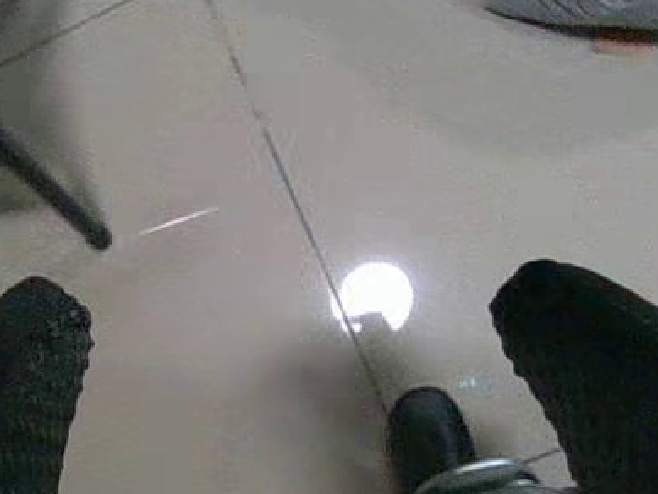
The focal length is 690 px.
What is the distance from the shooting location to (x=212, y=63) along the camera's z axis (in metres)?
0.69

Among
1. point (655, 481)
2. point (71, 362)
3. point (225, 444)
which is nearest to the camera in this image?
point (655, 481)

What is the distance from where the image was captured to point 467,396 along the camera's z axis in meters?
0.63

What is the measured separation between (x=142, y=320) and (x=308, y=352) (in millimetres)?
167

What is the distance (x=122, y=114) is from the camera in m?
0.70

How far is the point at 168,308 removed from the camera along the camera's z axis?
667mm

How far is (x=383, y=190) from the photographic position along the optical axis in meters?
0.67

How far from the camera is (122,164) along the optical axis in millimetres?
690

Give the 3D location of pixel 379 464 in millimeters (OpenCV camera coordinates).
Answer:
(44, 196, 625)

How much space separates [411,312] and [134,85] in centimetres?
36.2

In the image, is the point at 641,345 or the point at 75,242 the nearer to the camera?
the point at 641,345

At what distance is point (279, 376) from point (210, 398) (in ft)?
0.23

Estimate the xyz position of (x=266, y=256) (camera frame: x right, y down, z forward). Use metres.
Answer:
(-0.062, 0.010, 0.668)

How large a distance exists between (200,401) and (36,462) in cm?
59.6

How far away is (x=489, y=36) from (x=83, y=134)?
16.23 inches

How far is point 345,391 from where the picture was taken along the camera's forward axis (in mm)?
641

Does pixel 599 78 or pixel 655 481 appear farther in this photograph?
pixel 599 78

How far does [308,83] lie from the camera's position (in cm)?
68.3

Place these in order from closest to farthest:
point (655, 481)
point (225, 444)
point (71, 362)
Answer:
point (655, 481), point (71, 362), point (225, 444)

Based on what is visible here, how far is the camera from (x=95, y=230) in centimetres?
66.5

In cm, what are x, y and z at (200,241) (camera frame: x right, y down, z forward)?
(-12.8, -0.5, 67.4)

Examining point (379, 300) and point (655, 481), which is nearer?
point (655, 481)

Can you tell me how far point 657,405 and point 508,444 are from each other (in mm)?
582
